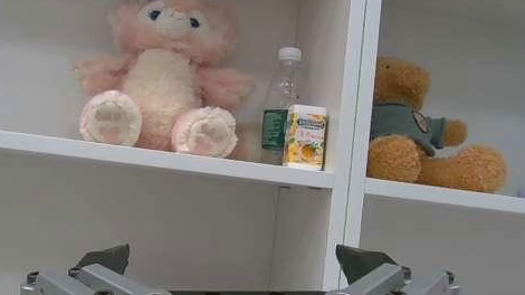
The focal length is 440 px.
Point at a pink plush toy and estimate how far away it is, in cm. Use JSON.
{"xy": [164, 96], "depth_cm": 56.9}
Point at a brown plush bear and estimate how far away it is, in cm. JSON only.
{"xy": [394, 93], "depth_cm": 65.9}
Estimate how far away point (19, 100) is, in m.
0.694
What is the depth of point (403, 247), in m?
0.743
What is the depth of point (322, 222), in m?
0.512
